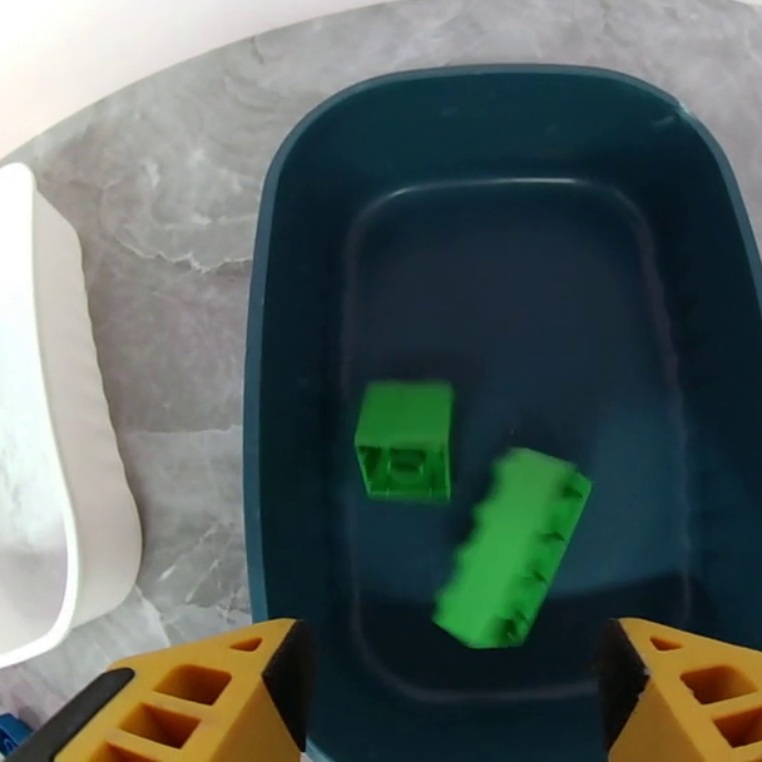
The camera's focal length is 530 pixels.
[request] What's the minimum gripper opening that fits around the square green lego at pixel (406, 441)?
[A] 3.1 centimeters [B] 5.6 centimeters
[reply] A
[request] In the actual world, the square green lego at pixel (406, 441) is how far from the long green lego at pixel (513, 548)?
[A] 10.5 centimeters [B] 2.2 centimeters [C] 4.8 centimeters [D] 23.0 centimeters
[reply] C
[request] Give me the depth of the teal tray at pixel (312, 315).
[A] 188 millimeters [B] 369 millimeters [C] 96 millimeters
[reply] A
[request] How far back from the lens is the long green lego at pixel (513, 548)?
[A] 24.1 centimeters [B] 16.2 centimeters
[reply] B
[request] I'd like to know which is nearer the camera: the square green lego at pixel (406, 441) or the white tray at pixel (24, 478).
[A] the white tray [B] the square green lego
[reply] B
